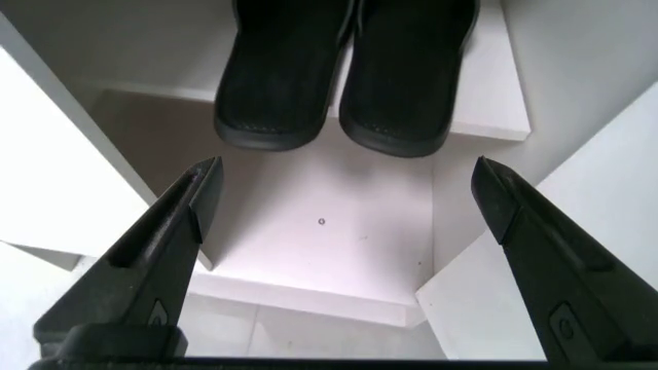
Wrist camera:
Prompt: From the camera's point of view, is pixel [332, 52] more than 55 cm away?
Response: No

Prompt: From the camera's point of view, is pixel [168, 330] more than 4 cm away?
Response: Yes

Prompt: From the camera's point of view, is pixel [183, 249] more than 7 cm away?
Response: Yes

